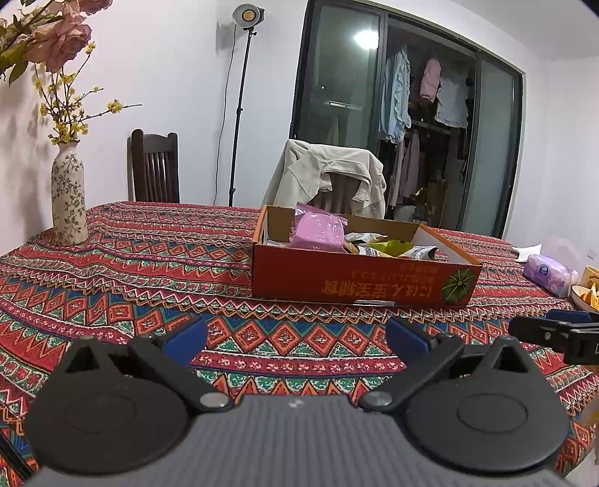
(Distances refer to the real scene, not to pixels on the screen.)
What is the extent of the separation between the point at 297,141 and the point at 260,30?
3.760ft

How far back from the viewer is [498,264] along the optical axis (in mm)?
592

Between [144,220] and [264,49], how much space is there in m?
1.73

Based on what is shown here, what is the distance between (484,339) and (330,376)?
22.1cm

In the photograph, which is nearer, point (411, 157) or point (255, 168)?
point (255, 168)

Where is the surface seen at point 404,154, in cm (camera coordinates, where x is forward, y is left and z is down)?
(322.1, -134.7, -120.2)

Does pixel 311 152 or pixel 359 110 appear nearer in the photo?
pixel 311 152

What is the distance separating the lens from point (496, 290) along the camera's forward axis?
17.35 inches

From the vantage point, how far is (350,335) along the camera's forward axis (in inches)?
11.51

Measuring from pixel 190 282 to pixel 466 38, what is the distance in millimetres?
2997

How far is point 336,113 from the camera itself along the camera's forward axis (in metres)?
2.04

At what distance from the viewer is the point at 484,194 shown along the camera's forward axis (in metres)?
2.32

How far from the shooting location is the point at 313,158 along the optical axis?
128.4cm

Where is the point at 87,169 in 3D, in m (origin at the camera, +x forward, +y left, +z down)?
(0.574, 0.563, -0.214)

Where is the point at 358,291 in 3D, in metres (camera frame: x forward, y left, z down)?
(0.349, -0.078, 0.053)

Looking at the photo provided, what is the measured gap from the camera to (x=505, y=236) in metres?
2.38

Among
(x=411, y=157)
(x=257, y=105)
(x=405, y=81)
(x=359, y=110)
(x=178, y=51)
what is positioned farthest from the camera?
(x=411, y=157)

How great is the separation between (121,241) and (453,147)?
4.32 metres

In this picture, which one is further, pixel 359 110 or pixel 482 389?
pixel 359 110

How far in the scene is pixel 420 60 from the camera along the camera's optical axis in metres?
2.29

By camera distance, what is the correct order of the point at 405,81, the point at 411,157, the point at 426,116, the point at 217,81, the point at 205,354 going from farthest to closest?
1. the point at 411,157
2. the point at 426,116
3. the point at 405,81
4. the point at 217,81
5. the point at 205,354

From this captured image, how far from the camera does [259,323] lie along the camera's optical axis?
296 mm

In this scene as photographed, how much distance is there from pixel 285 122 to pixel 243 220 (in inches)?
58.83
